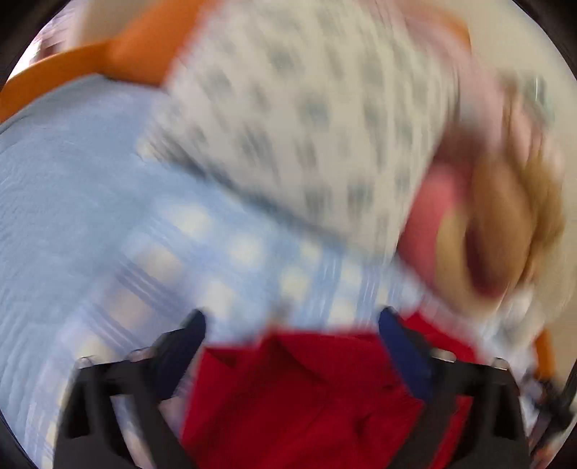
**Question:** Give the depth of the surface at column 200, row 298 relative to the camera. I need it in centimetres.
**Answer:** approx. 17.2 centimetres

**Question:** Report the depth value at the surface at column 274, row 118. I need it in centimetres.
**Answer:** approx. 19.7 centimetres

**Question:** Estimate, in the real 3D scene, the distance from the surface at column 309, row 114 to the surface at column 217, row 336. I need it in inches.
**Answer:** approx. 8.8 inches

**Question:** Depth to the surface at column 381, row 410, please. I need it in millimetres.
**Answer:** approx. 155 millimetres

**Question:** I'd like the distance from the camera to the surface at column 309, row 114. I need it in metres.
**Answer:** approx. 0.196 metres

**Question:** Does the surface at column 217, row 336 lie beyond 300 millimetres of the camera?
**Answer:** no

